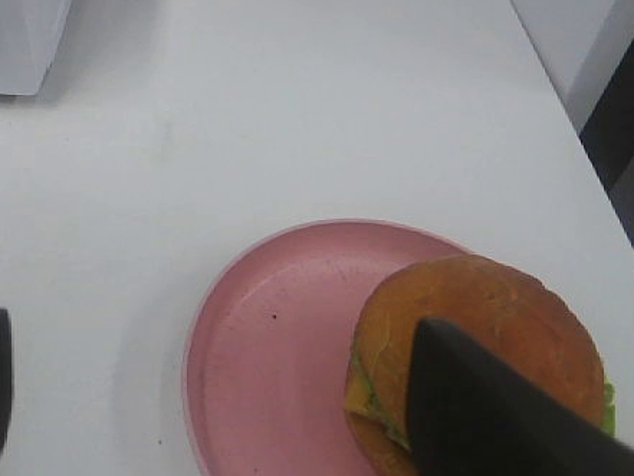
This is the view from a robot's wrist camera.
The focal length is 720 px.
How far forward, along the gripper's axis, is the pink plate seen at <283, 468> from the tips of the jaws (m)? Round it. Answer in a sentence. To be level with the pink plate seen at <283, 468>, the gripper must still advance 0.17 metres.
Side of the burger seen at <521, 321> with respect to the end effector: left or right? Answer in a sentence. Measured against the claw, the burger seen at <521, 321> lies right.
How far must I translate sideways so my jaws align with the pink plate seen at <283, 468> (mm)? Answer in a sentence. The left/right gap between the gripper fingers and the pink plate seen at <283, 468> measures 34 millimetres to the right.
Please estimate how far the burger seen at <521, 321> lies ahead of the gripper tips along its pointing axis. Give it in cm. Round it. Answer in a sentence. To be level with the burger seen at <521, 321>, the gripper must still advance 15 centimetres.
